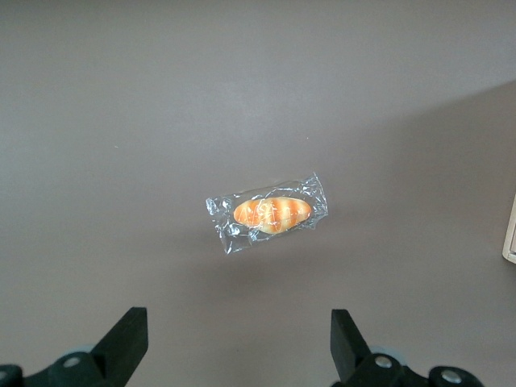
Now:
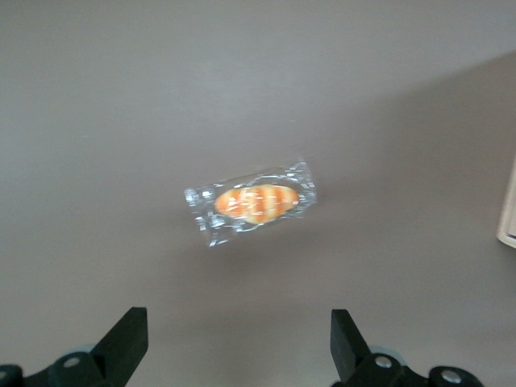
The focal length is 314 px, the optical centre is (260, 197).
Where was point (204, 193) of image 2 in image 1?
[223, 203]
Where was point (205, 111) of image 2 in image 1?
[228, 127]
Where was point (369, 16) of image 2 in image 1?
[381, 46]
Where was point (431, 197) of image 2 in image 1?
[438, 214]
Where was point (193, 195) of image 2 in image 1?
[213, 204]
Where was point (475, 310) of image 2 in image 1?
[482, 327]
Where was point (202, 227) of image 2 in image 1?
[220, 235]
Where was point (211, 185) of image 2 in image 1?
[230, 195]
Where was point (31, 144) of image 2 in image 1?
[66, 152]
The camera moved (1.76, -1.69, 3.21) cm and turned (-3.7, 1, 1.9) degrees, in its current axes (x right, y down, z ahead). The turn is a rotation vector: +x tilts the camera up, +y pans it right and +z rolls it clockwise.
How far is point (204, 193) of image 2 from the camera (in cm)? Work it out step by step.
In image 1: (223, 203)
Lens distortion: small
With the camera's turn undone = (223, 203) rotated by (3.7, -1, -1.9) degrees = (217, 184)
Parallax in x = 217 - 204 = 13 px
Pixels from centre = 217 - 260 = -43 px
Depth = (focal length * move right - pixels from centre * move ahead) / parallax = (314 * 1.76 - (-43) * 3.21) / 13 = (552.64 - (-138.03)) / 13 = 690.67 / 13 = 53.1 cm
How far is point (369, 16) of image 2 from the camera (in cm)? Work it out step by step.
In image 1: (381, 46)
Lens distortion: small
With the camera's turn undone = (381, 46) rotated by (3.7, -1, -1.9) degrees = (373, 17)
Parallax in x = 373 - 369 = 4 px, too small to triangulate
Depth ≈ 48.3 cm
